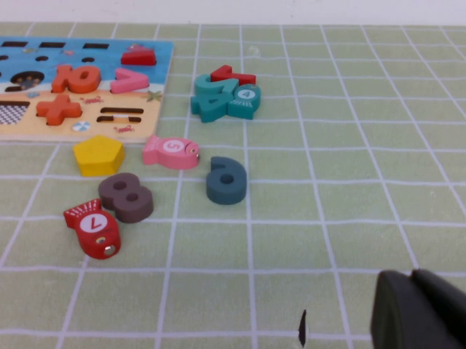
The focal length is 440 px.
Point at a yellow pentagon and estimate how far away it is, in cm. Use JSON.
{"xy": [98, 154], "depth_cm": 38.0}
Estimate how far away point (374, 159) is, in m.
0.423
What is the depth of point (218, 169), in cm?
37.7
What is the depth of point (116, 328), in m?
0.282
